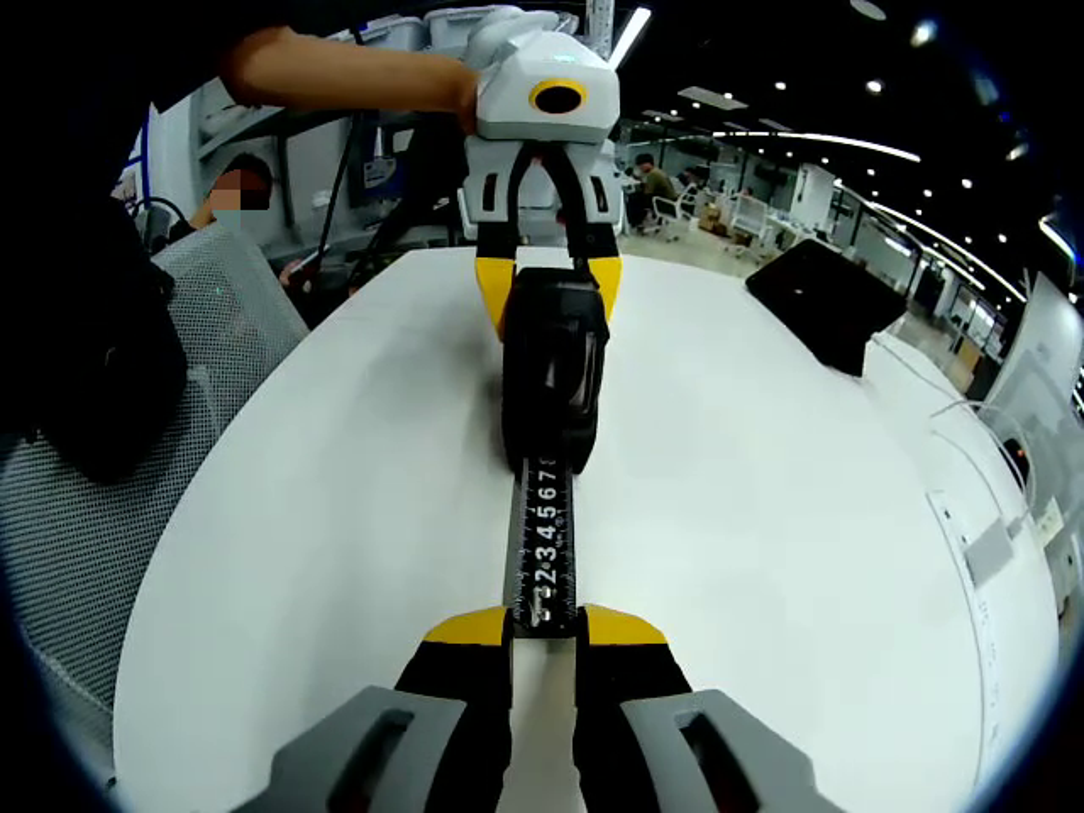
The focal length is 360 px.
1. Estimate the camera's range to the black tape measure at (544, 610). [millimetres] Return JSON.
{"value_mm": 117}
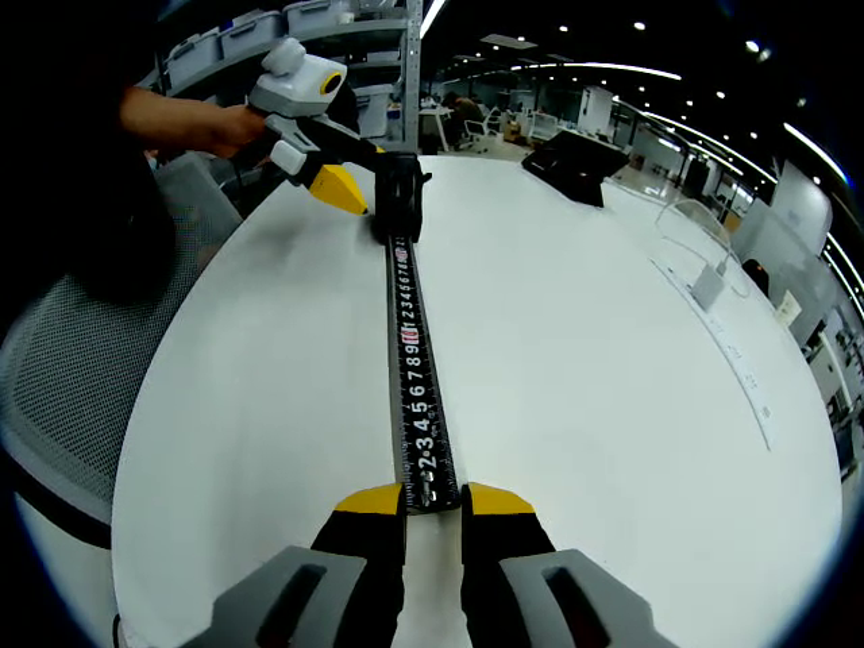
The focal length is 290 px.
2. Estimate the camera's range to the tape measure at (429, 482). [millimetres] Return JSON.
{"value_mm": 113}
